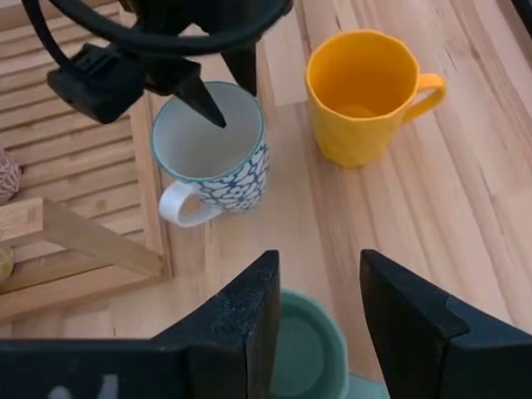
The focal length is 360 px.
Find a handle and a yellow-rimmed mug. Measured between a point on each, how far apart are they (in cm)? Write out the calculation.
Handle: pixel (175, 195), depth ≈ 25.4 cm
Yellow-rimmed mug: pixel (367, 79), depth ≈ 33.5 cm
Offset in the image plane ≈ 18.9 cm
Depth offset = 33.5 - 25.4 = 8.1 cm
Total distance = √(offset in the image plane² + depth offset²) = √(18.9² + 8.1²) = 20.6 cm
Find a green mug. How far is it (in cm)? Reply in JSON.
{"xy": [310, 366], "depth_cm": 29.4}
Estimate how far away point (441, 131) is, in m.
0.367
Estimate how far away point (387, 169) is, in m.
0.356
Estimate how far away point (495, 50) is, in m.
0.397
